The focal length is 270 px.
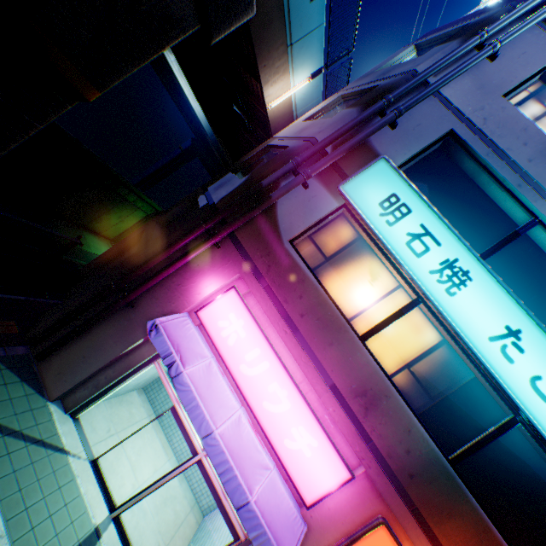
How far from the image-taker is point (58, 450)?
595 cm

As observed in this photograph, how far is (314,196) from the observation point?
651 cm

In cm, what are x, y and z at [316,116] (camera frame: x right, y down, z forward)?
(151, -538, 938)

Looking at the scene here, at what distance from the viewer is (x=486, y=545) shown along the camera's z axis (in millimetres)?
4766

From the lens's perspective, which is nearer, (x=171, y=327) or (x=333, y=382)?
(x=333, y=382)

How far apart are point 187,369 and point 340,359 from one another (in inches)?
126

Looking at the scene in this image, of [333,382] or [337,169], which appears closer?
[333,382]

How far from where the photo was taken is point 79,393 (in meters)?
6.65

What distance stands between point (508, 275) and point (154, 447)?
10.7 m

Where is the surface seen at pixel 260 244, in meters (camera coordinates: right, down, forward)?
(-0.29, -0.68, 6.46)

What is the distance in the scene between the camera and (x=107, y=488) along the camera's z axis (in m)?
6.29

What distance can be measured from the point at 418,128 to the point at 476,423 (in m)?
6.67

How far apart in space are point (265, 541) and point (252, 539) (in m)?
0.23

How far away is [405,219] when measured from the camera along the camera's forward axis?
6.00 m

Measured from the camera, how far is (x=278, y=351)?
21.1 ft

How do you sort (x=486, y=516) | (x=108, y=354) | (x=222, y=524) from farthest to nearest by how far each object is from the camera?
(x=222, y=524), (x=108, y=354), (x=486, y=516)

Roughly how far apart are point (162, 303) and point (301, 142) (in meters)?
5.37

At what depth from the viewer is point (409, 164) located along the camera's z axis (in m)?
6.86

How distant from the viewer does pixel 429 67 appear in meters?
6.35

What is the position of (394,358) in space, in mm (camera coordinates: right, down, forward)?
(2733, 1927, 6137)

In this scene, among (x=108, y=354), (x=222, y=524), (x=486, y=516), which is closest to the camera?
(x=486, y=516)

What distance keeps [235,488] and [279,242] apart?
4928 millimetres

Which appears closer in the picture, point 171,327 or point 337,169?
point 171,327
